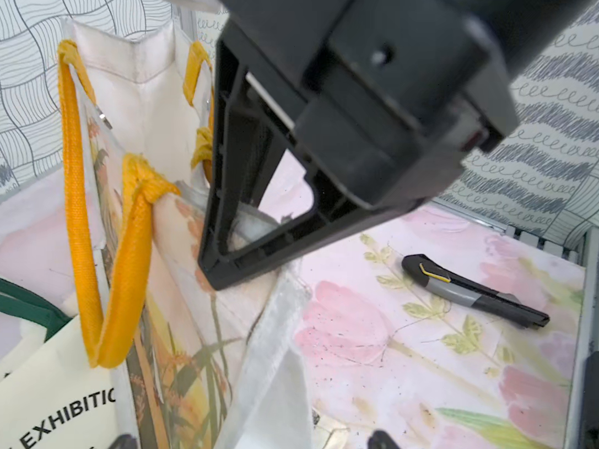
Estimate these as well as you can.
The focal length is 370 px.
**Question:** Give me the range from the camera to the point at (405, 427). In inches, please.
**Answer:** 13.7 in

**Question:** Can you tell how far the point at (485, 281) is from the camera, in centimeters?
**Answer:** 48.1 cm

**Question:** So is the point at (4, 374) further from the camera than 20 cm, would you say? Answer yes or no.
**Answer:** Yes

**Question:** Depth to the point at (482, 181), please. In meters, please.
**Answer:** 0.612 m

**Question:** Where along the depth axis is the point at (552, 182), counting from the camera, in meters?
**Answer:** 0.564 m

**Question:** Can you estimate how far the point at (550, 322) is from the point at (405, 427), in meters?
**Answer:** 0.218 m

